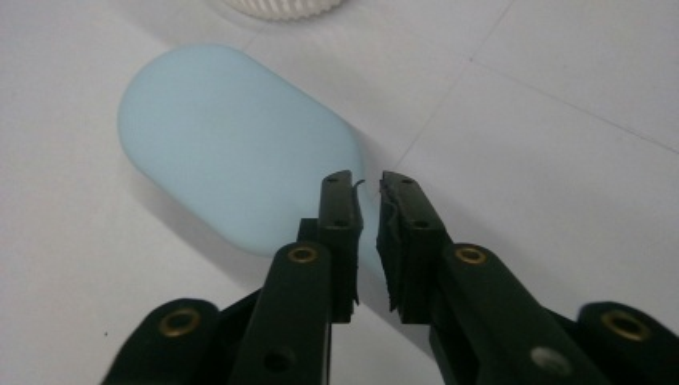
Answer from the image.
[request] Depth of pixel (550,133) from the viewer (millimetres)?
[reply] It's roughly 170 millimetres from the lens.
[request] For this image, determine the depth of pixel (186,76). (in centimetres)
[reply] Pixel (186,76) sits about 15.3 centimetres away.
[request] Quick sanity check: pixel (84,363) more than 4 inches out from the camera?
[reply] yes
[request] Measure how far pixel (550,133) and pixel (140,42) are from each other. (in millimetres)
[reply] That's roughly 245 millimetres.
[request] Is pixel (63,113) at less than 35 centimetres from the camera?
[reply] yes
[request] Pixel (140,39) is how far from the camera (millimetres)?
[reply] Depth: 221 millimetres.
